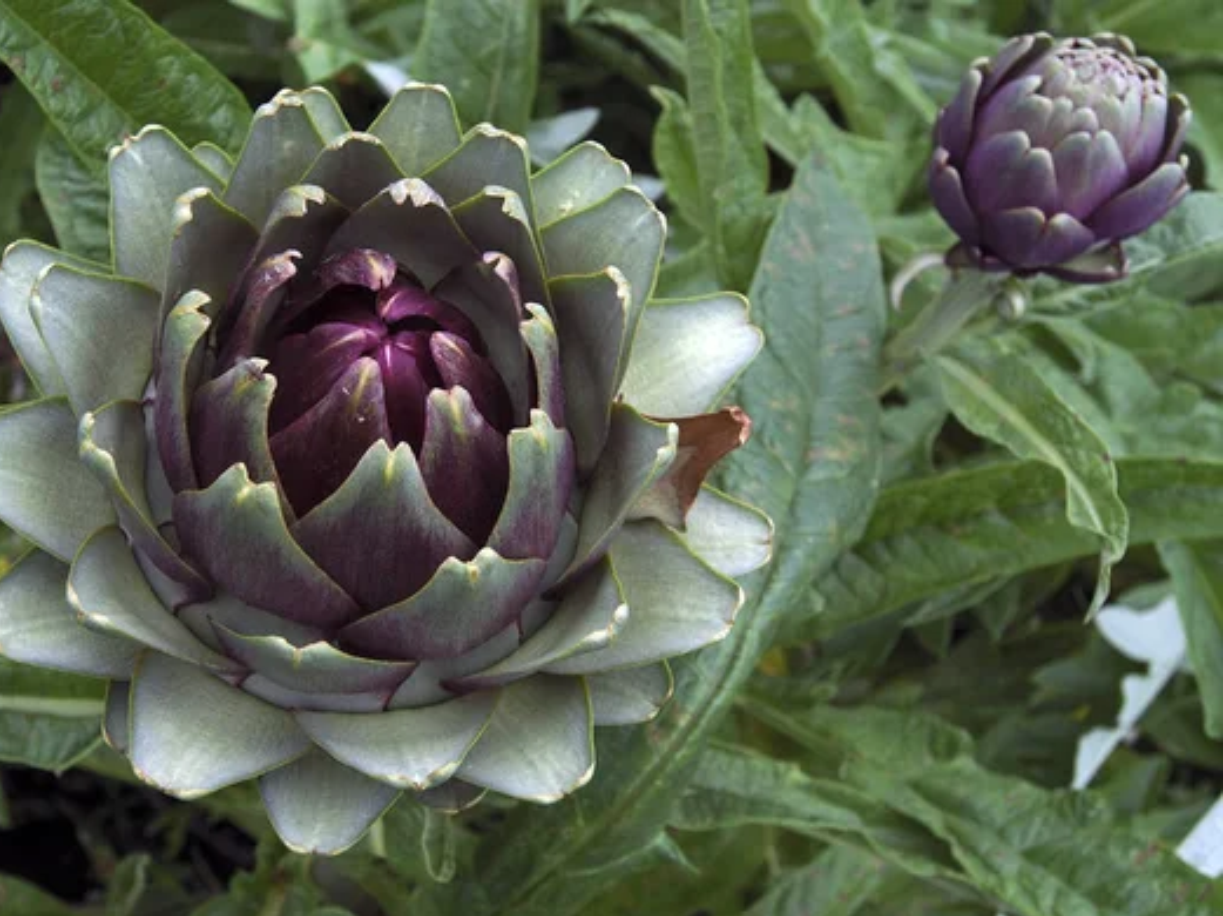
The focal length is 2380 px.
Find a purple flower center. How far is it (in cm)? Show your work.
Location: (357, 365)
Opposite edges: (233, 329), (512, 407)
Size in pixels = sqrt((512 - 233)^2 + (407 - 329)^2) = 290 px
Actual size ≈ 4.5 cm
Depth = focal length * actual size / size in pixels = 2380 * 4.5 / 290 = 36.9 cm
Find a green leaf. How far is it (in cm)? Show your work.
Location: (811, 388)
Opposite edges: (773, 623), (825, 163)
Size in pixels = sqrt((825 - 773)^2 + (623 - 163)^2) = 463 px
Actual size ≈ 8.9 cm
Depth = focal length * actual size / size in pixels = 2380 * 8.9 / 463 = 45.7 cm
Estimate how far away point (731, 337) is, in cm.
38.8
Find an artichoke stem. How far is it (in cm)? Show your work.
Location: (940, 322)
Opposite edges: (881, 379), (1005, 273)
Size in pixels = sqrt((1005 - 881)^2 + (379 - 273)^2) = 163 px
Actual size ≈ 3.3 cm
Depth = focal length * actual size / size in pixels = 2380 * 3.3 / 163 = 48.2 cm
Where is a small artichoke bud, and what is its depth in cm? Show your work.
Location: (1057, 156)
Opposite edges: (949, 252), (1167, 81)
Size in pixels = sqrt((1167 - 949)^2 + (252 - 81)^2) = 277 px
Actual size ≈ 5.1 cm
Depth = focal length * actual size / size in pixels = 2380 * 5.1 / 277 = 43.8 cm
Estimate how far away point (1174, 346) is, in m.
0.555
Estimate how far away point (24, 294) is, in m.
0.371
